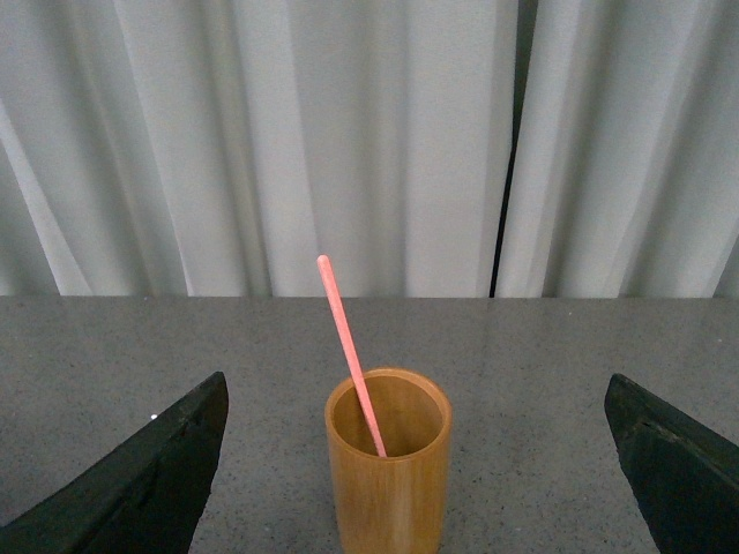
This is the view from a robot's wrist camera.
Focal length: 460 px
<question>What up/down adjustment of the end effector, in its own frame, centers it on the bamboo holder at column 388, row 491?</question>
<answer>176 mm down</answer>
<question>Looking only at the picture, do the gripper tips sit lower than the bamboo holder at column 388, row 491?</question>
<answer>no</answer>
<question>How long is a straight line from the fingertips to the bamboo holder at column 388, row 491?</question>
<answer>203 mm</answer>
